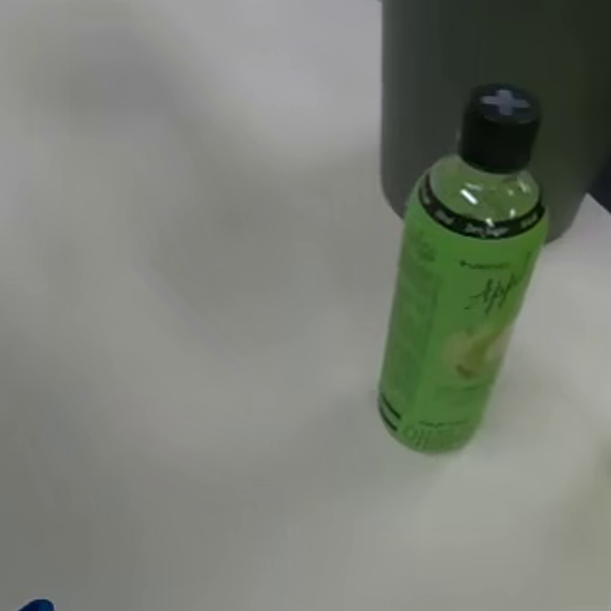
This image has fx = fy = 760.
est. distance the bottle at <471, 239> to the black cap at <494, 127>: 5 centimeters
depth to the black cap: 29 centimeters
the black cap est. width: 3 centimeters
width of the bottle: 6 centimeters
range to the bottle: 31 centimeters
